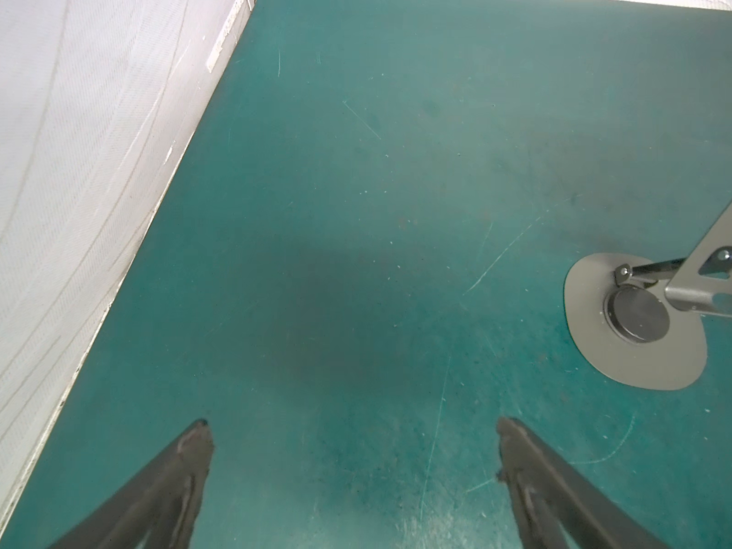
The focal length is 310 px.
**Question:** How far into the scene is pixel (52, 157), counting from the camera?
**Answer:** approximately 19.2 centimetres

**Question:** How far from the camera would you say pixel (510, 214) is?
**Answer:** approximately 23.6 centimetres

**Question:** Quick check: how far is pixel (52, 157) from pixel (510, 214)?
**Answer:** approximately 31.8 centimetres

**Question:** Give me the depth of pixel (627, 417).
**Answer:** approximately 18.9 centimetres

